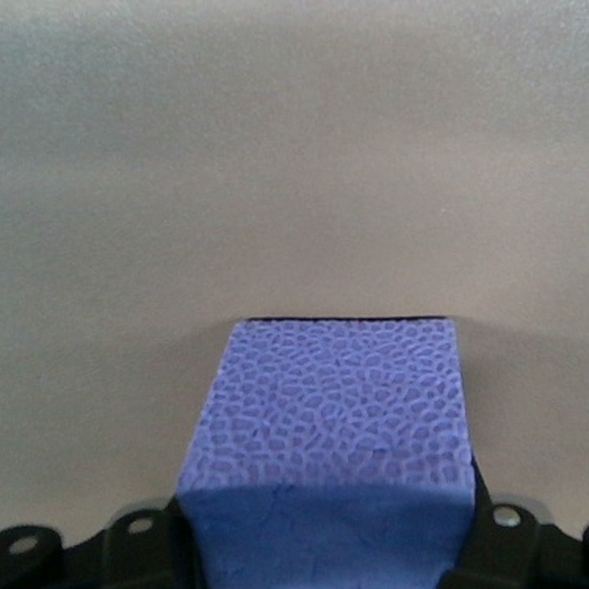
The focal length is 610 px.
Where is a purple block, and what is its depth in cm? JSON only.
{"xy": [326, 478], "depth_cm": 11.4}
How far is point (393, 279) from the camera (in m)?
0.16
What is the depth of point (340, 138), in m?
0.15
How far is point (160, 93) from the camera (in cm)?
14.9
